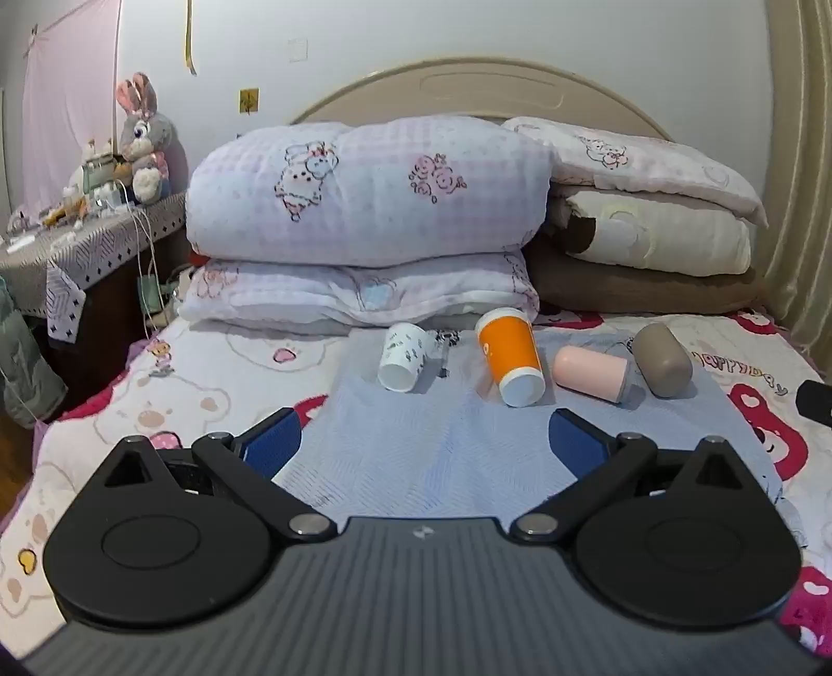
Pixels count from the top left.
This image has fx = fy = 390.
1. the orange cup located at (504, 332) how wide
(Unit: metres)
approximately 0.068 m
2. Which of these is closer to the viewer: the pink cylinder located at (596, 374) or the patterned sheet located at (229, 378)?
the pink cylinder
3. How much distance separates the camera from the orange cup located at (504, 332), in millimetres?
approximately 538 mm
